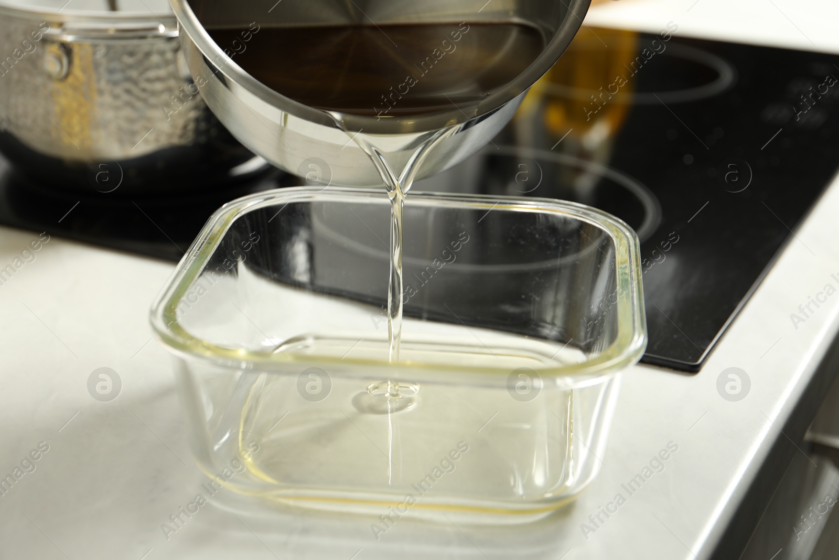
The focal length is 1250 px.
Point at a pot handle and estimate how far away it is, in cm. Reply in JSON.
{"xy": [113, 31], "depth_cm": 63.0}
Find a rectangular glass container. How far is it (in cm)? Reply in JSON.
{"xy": [456, 362], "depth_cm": 58.9}
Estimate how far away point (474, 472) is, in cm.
50.5
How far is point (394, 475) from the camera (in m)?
0.50
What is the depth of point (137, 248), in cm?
66.9
